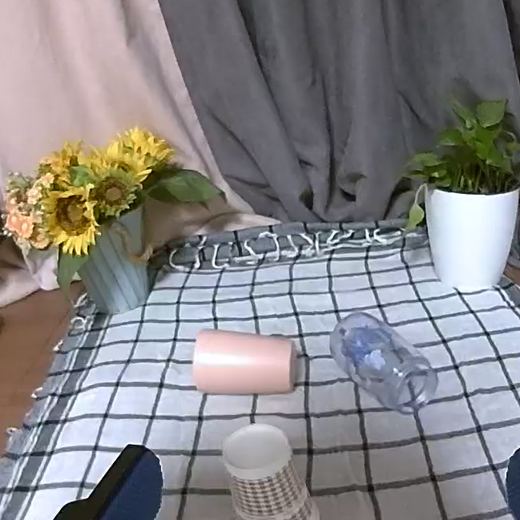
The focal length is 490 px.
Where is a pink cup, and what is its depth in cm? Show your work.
Position in the image: (244, 363)
Endpoints: (192, 361), (296, 364)
Apparent size = sqrt((296 - 192)^2 + (364 - 361)^2) = 104 px
Actual size: about 11.3 cm
Distance from the camera = focal length * actual size / apparent size = 490 * 11.3 / 104 = 53.2 cm
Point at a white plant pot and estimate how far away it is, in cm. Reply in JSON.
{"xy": [471, 230], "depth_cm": 65.6}
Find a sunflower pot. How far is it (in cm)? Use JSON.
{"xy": [102, 222], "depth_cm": 59.4}
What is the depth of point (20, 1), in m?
0.550
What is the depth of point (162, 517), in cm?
40.6
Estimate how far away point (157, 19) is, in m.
0.679
